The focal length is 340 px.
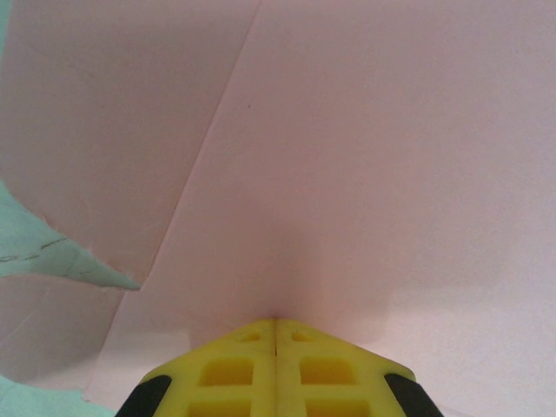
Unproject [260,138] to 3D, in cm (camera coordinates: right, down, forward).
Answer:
(-0.3, -1.7, 8.1)

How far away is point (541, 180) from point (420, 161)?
0.032 metres

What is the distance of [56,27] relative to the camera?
7.4 cm

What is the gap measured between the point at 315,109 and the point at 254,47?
19mm

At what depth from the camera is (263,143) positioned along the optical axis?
82mm

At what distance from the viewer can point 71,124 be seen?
0.080m

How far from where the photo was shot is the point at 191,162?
0.272ft

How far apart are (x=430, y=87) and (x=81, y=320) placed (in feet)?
0.339

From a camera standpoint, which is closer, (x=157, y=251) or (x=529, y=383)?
(x=157, y=251)

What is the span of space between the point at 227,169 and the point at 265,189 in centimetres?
1.1

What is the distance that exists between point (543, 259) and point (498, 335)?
26 millimetres

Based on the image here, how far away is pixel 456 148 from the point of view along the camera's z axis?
0.083 meters

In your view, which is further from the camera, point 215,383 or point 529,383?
point 529,383

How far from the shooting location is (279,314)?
0.314 feet

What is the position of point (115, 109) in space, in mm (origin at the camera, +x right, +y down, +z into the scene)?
(-37, -23, 79)

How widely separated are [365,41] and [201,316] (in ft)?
0.258

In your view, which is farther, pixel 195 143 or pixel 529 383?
pixel 529 383

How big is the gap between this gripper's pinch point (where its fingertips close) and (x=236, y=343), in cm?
2.0

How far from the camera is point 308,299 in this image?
94 mm

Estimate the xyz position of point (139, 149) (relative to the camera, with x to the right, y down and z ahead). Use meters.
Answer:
(-0.032, -0.014, 0.082)

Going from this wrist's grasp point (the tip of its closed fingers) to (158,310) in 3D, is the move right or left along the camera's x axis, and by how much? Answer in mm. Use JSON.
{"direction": "left", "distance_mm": 31}

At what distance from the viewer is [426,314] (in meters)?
0.097

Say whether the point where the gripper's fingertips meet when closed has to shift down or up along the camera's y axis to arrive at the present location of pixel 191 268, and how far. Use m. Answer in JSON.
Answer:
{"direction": "up", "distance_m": 0.020}

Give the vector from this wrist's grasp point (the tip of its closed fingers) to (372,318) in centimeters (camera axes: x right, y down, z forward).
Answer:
(2.8, -0.4, 0.4)

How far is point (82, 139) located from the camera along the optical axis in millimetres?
81
